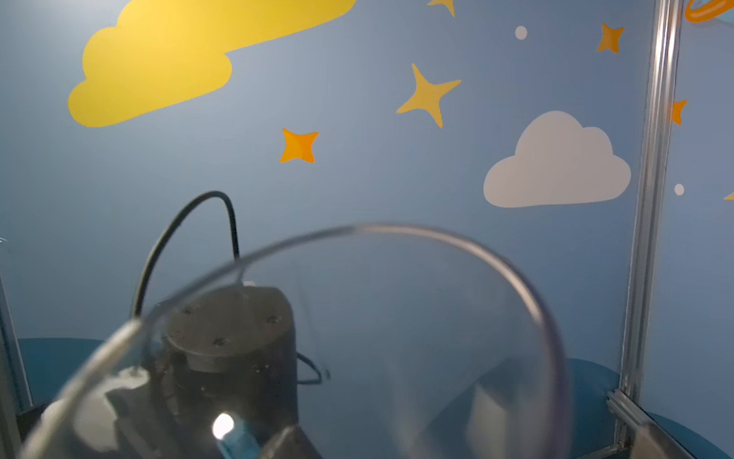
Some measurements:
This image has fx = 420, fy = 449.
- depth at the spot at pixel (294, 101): 24.9 inches
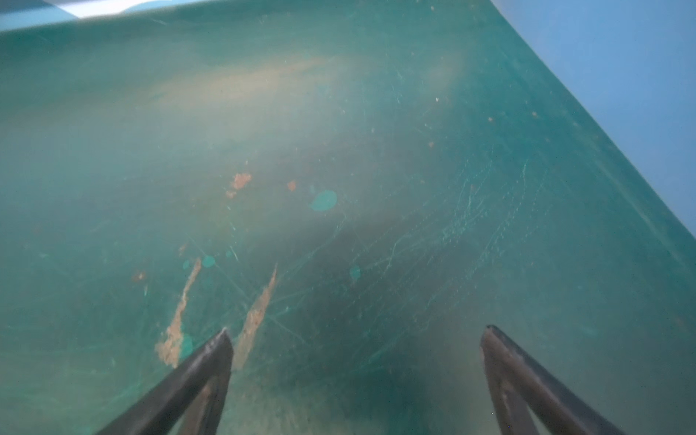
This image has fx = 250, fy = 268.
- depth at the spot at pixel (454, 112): 8.4 inches
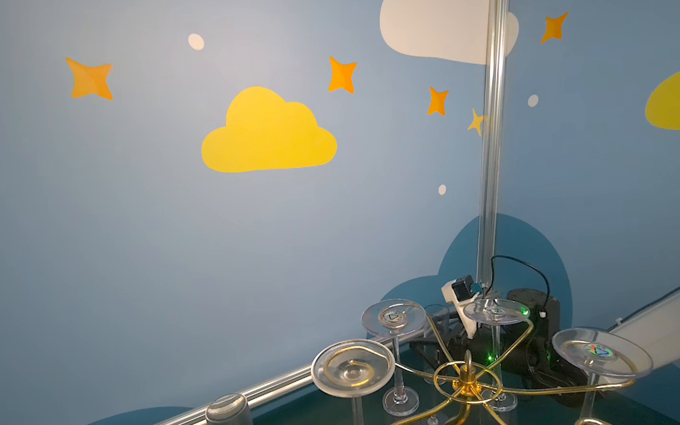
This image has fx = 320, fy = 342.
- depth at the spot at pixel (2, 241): 19.1 inches
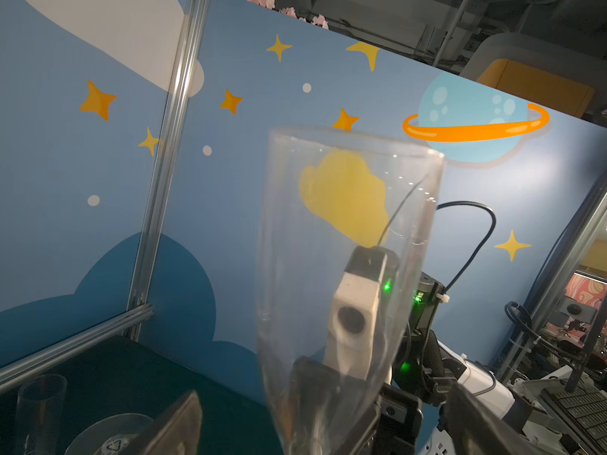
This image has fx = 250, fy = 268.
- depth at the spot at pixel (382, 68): 24.4 inches
